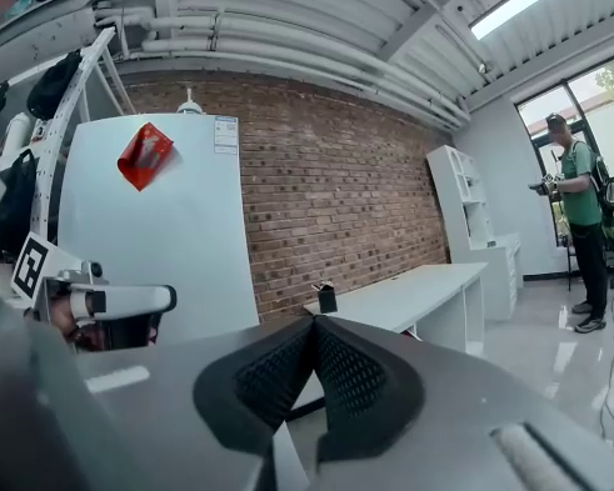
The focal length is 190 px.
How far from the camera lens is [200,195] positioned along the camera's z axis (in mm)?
437

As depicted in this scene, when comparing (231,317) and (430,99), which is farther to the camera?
(430,99)

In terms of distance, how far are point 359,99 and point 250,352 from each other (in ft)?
7.258

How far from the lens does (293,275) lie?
1.166 meters

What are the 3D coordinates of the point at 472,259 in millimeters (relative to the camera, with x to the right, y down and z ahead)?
(1672, 184, 1538)

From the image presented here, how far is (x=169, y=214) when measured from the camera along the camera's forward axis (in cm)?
40.2

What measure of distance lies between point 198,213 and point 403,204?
170.1cm

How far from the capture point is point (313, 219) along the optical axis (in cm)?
124.7

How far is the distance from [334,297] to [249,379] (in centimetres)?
93.7

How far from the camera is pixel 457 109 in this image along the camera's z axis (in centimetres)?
167.1

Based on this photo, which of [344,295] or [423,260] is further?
[423,260]

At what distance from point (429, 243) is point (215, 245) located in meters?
1.966

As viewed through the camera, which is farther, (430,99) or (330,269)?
(430,99)

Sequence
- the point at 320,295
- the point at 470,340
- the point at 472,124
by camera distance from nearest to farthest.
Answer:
the point at 320,295 → the point at 470,340 → the point at 472,124

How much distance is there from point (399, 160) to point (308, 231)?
128.6cm

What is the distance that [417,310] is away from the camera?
0.751 metres

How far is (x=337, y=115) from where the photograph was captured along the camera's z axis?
55.41 inches

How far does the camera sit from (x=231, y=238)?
468 mm

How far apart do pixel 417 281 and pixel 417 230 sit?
28.17 inches

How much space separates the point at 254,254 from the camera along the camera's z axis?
1.087 metres

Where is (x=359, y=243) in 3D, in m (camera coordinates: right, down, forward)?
(0.393, -0.016, 1.377)

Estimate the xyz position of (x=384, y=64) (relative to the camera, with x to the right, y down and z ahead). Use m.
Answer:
(0.670, -1.581, 1.131)

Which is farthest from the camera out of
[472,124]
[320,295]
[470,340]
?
[472,124]
